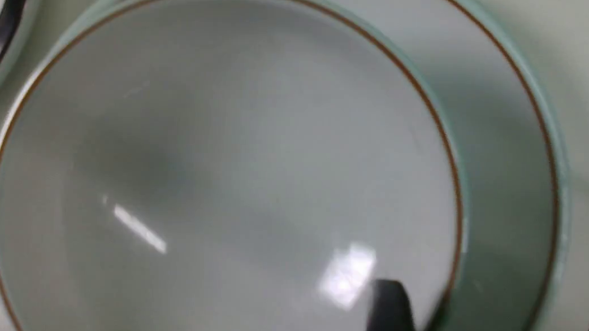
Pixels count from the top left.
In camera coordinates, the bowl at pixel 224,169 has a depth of 17.9 cm.
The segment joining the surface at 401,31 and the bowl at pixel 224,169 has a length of 7.5 cm.
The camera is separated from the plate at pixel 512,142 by 16.0 cm.
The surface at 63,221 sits 18.1 cm from the camera.
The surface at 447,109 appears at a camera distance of 16.3 cm.
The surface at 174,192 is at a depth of 18.1 cm.
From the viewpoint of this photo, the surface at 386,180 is 17.0 cm away.
